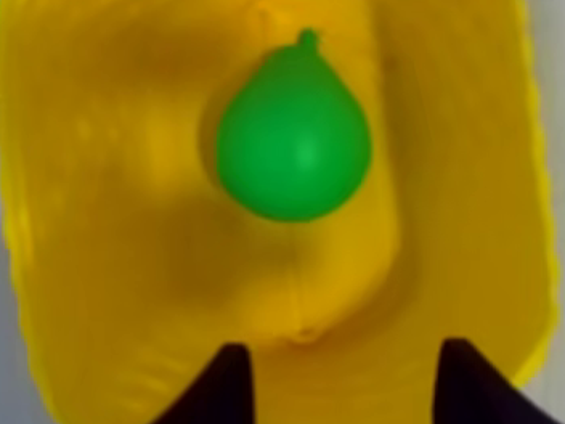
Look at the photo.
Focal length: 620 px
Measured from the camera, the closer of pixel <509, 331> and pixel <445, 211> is pixel <509, 331>.
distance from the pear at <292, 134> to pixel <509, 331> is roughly 111 millimetres
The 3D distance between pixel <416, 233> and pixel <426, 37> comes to 92 millimetres.
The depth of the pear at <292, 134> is 241 millimetres.
